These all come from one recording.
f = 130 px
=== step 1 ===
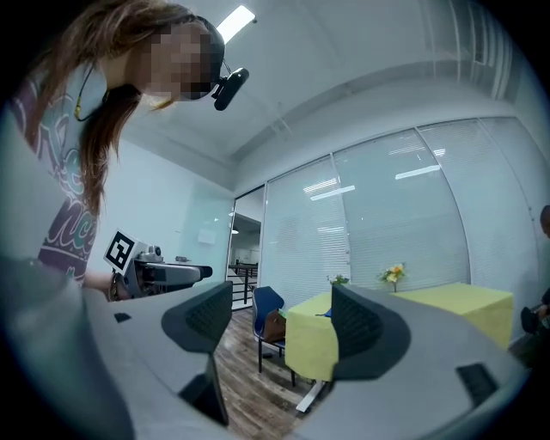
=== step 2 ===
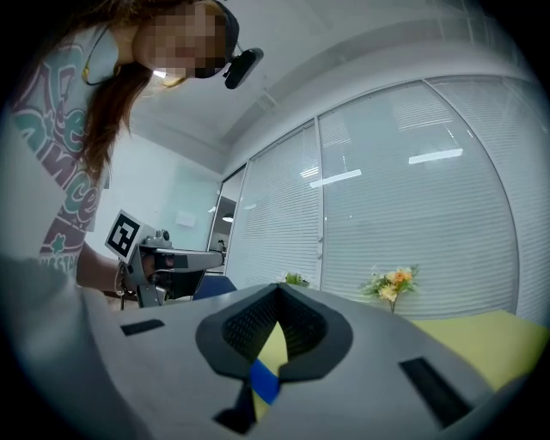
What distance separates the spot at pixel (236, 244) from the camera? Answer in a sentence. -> I'd say 136 cm.
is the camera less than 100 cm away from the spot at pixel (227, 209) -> no
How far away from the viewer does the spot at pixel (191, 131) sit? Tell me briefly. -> 201 cm.
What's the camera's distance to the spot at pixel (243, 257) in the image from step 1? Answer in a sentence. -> It's 261 cm away.
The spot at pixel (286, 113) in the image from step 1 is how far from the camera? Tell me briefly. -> Roughly 187 cm from the viewpoint.
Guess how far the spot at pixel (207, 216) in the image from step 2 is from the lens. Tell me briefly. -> Close to 211 cm.
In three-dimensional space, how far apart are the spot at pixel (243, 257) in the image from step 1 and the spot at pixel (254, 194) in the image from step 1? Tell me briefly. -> Best guess: 132 cm.
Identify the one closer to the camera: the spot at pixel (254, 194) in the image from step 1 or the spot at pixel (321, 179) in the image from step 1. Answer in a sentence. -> The spot at pixel (321, 179) in the image from step 1 is closer to the camera.
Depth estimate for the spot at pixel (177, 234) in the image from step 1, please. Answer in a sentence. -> I'd estimate 168 cm.
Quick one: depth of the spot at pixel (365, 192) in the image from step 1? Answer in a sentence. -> I'd estimate 111 cm.
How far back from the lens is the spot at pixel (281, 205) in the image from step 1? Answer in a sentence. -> I'd say 176 cm.
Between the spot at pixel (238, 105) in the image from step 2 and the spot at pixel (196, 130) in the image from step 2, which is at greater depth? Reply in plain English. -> Looks like the spot at pixel (196, 130) in the image from step 2.
